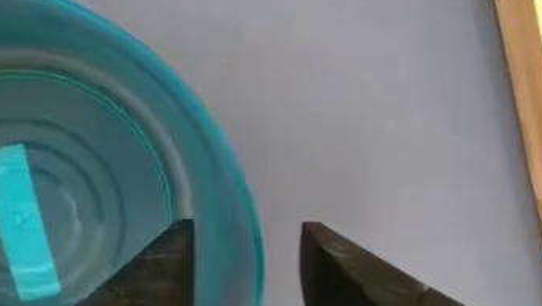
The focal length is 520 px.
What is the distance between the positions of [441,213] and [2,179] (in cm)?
13.4

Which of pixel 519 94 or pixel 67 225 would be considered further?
pixel 519 94

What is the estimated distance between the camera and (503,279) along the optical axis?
18.1cm

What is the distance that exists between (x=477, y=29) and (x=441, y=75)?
0.017 metres

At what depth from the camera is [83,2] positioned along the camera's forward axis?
139 mm

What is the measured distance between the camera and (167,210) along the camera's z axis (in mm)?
142

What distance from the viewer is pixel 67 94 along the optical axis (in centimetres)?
13.0

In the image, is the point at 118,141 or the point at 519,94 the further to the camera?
the point at 519,94

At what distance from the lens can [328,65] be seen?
155 millimetres

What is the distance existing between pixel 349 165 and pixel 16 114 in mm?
99

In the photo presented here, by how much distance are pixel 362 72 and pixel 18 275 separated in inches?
4.58

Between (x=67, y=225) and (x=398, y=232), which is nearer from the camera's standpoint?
(x=67, y=225)

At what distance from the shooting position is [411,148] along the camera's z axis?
0.544 feet

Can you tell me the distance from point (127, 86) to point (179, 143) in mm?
21

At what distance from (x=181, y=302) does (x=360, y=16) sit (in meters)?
0.105

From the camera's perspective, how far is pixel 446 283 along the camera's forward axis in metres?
0.177

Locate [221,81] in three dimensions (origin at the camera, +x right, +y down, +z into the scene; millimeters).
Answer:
(-15, -21, 150)

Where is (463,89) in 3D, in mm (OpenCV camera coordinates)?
(58, -19, 166)

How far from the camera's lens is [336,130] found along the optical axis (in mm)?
160

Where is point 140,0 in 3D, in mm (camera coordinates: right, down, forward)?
(-37, -43, 141)

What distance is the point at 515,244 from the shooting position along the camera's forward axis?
0.179 meters
